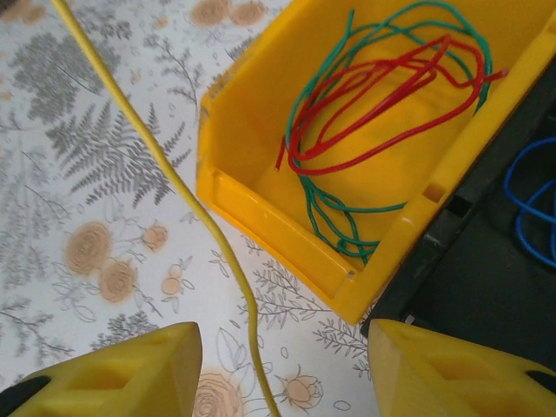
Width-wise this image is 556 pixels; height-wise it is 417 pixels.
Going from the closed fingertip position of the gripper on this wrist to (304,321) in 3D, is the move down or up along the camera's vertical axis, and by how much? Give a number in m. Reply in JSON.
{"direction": "down", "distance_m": 0.029}

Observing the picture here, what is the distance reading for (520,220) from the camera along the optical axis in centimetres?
17.7

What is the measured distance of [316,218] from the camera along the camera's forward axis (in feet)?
0.680

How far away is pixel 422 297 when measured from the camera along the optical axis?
0.180 meters

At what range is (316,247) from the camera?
0.163 m

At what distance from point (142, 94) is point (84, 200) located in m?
0.105

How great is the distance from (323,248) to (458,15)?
0.142m

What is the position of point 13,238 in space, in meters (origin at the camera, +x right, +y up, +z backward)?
(-0.219, -0.025, -0.274)

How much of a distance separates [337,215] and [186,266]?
105 mm

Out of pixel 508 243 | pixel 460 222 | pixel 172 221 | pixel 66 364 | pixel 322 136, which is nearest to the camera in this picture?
pixel 66 364

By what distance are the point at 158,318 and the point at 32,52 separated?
34.4 centimetres

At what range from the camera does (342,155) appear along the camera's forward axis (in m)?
0.222

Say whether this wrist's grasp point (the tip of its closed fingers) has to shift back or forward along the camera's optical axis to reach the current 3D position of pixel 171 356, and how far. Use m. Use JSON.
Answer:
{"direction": "back", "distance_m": 0.022}

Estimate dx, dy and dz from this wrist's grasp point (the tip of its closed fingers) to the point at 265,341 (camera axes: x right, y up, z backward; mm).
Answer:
(-10, -42, -102)

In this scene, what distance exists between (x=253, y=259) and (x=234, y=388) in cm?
7.5

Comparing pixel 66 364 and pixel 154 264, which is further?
pixel 154 264

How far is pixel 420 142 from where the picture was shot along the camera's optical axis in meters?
0.213

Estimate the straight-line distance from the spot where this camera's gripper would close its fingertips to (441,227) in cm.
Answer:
6.7

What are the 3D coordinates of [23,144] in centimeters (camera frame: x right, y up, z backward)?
(-24.1, 6.0, -31.5)

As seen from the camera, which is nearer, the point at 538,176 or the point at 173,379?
the point at 173,379

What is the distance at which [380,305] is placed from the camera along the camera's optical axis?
14.3 centimetres

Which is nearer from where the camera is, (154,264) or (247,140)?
(247,140)

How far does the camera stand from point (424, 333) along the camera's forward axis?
8.0 cm

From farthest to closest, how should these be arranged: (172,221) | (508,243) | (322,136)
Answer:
1. (172,221)
2. (322,136)
3. (508,243)

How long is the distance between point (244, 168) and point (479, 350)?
0.539ft

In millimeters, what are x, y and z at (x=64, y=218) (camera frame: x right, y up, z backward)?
(-172, -8, -268)

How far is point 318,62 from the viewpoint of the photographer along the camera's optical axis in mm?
207
